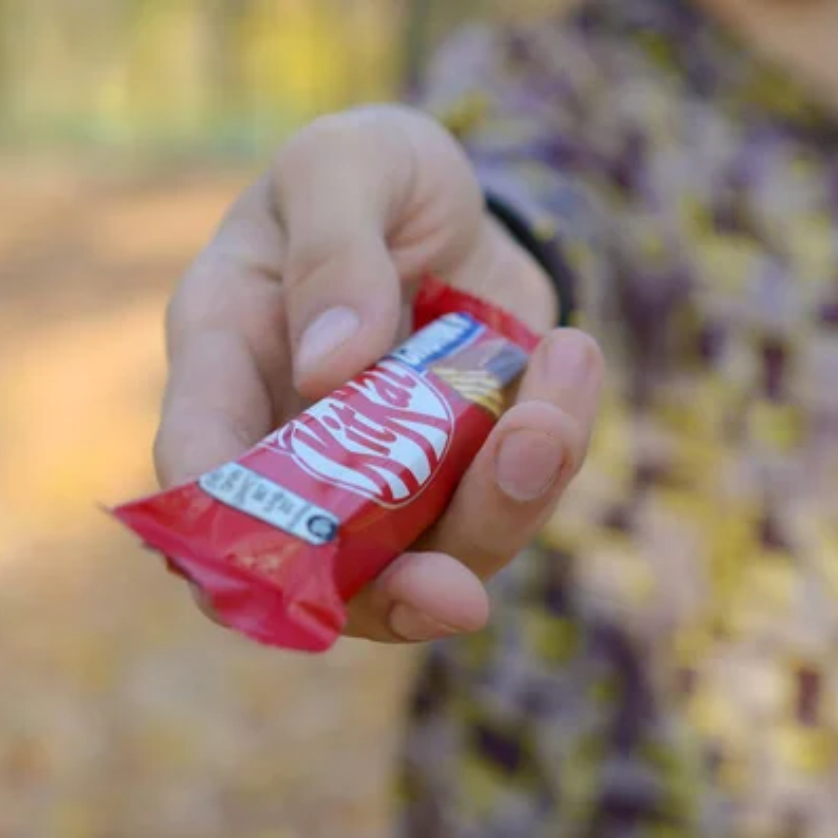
**The shirt sleeve near [532, 146] from the dark sleeve cuff near [539, 252], distance? (in cm) Answer in JSON.**
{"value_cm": 6.4}

**What is the range offset of the dark sleeve cuff near [539, 252] behind the crinkled plastic wrapper near [343, 478]? (in cm) Answer in JSON.**
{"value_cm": 9.6}

**Of the spot at [427, 275] and the shirt sleeve near [532, 146], which sits deeper in the scene? Answer in JSON.**
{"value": "shirt sleeve near [532, 146]"}

**Let me check the distance from the spot at [585, 642] to the crinkled plastic wrapper near [343, 478]. (in cm) Answer in JSON.**
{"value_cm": 17.5}

**How far off is the spot at [585, 642] from whoever took this picture? (in cm) Answer in JSON.**
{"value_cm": 55.6}

**What's the camera depth reading for the spot at [558, 539]? (in cm) Answer in JSON.**
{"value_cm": 56.0}

**What's the range from the camera to the spot at [575, 298]? (in cm) Answer in JSON.**
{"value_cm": 50.1}

**Next, the distance between the spot at [427, 275] and the spot at [575, 298]. (in cm) Answer in JSON.**
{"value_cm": 5.5}

